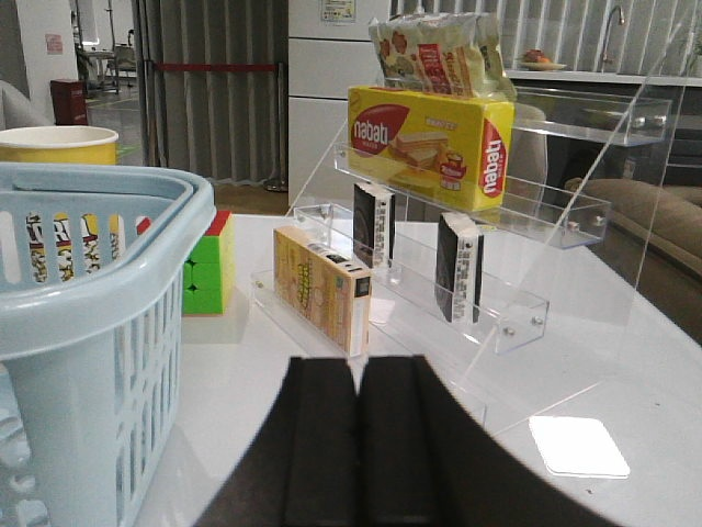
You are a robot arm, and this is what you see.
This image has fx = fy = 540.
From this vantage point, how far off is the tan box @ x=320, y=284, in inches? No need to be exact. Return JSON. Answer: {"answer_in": 21}
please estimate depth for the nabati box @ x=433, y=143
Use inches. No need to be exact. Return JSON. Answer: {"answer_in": 19}
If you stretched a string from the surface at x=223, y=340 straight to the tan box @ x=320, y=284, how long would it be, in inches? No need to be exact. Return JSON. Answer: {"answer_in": 4}
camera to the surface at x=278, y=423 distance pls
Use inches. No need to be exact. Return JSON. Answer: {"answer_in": 4}
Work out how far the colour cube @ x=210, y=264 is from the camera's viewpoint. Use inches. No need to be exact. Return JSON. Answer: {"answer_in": 22}
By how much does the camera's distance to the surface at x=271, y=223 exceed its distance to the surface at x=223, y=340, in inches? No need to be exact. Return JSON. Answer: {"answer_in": 14}
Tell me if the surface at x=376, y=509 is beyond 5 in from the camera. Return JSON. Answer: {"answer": false}
